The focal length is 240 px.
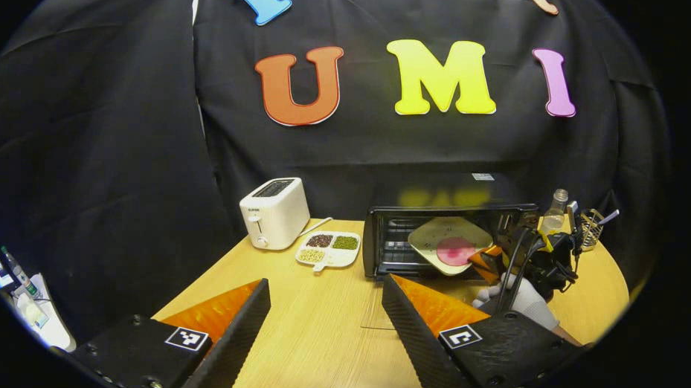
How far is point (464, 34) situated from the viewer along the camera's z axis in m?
0.546

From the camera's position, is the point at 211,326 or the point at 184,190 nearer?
the point at 211,326

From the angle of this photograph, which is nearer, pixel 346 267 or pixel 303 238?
pixel 346 267

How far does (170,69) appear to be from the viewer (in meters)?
0.498

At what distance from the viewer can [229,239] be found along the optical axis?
84.4 cm

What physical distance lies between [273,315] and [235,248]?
0.278 meters

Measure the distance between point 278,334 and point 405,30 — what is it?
968mm

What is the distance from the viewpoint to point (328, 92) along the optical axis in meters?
0.699

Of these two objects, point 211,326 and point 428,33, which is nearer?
point 211,326

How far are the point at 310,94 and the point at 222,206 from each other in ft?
1.826

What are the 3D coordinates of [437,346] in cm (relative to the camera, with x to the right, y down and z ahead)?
(3.8, 6.8, 7.0)

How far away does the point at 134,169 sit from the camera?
46.5 centimetres

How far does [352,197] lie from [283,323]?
20.06 inches

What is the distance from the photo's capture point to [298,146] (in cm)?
75.7

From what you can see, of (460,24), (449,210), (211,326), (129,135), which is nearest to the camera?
(211,326)

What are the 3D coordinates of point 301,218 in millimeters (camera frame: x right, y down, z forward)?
(-124, 79, 667)

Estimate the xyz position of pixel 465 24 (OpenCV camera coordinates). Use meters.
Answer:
(0.433, -0.642, 0.527)

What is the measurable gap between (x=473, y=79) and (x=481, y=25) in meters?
0.266

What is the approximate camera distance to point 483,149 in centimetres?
66.2

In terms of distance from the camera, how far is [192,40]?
0.536 m

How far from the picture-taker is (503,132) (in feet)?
2.064

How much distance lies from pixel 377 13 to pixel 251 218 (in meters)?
0.827

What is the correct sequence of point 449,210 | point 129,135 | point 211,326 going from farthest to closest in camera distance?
point 129,135
point 449,210
point 211,326
